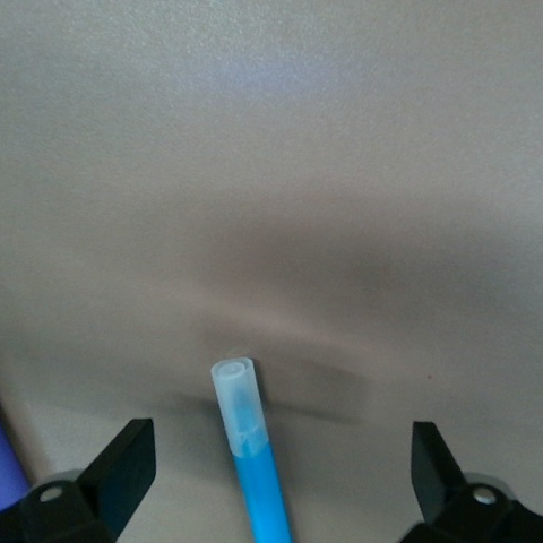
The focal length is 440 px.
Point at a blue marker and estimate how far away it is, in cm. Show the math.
Pixel: (252, 464)
Opposite edges: (233, 457), (271, 448)
Size in the image = √((271 - 233)² + (457 - 448)²) = 39 px
True size ≈ 1.5 cm
Depth = focal length × true size / size in the image = 440 × 1.5 / 39 = 16.9 cm
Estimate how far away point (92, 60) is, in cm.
13.5
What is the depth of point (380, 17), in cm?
13.2
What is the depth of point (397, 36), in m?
0.134
